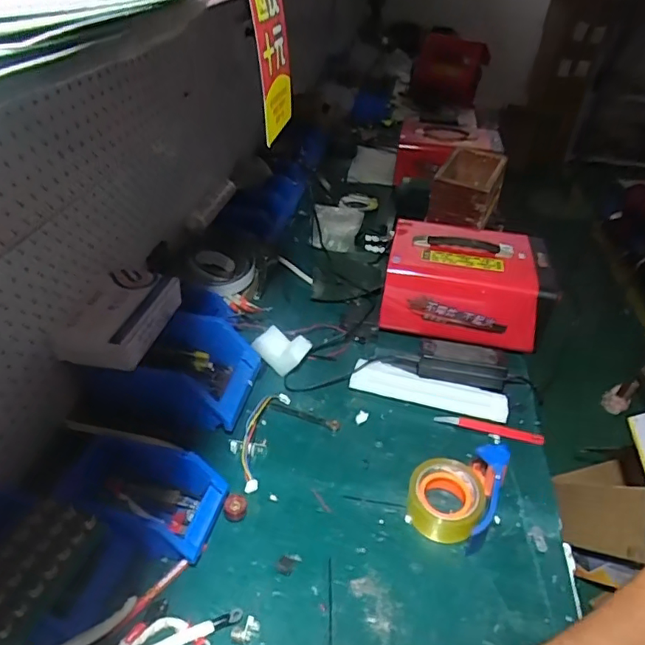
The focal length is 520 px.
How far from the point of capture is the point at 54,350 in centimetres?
73.6

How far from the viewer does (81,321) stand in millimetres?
761

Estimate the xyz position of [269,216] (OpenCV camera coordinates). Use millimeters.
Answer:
(-127, -255, 1265)

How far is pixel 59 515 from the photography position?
58.6 cm

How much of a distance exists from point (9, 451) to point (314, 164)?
1143 millimetres

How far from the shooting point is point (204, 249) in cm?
104.5

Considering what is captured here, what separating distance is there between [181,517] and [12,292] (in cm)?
35.2

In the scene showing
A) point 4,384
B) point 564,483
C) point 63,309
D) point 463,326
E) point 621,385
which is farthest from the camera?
point 621,385

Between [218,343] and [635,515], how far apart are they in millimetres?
982

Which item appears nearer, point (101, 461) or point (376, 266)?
point (101, 461)

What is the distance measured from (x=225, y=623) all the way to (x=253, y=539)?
0.112 metres

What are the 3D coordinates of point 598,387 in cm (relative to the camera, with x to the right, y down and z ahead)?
(108.0, 25.3, 205.6)

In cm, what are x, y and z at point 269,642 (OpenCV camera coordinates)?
(-5.9, 35.6, 58.4)

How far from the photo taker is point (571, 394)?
2005 millimetres

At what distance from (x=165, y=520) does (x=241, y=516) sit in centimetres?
9.8

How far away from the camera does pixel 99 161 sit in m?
0.762

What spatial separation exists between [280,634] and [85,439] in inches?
14.19

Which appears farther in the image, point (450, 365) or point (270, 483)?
point (450, 365)

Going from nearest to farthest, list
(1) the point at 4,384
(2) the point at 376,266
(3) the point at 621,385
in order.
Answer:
(1) the point at 4,384 → (2) the point at 376,266 → (3) the point at 621,385

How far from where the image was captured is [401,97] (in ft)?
7.272

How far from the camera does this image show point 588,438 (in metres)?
1.838

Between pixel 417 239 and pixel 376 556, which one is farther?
pixel 417 239

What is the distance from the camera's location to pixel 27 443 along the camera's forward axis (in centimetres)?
70.7
